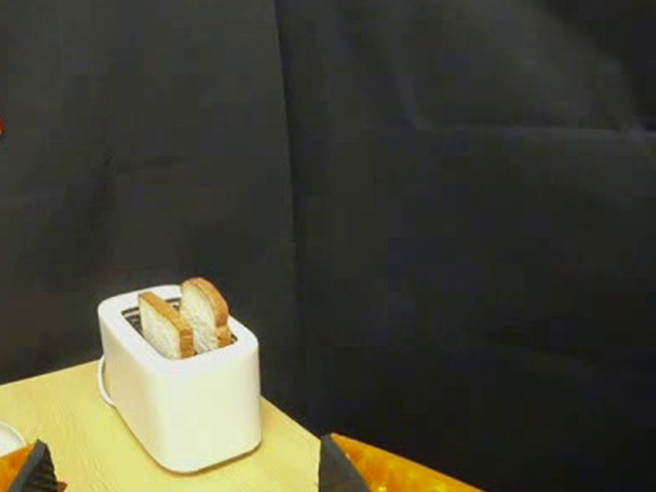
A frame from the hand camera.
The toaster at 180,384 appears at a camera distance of 17.6in.
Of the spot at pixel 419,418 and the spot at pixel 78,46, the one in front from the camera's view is the spot at pixel 78,46.
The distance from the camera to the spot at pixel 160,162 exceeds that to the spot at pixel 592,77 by 7.0in.
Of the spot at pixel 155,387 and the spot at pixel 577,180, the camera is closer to the spot at pixel 155,387.
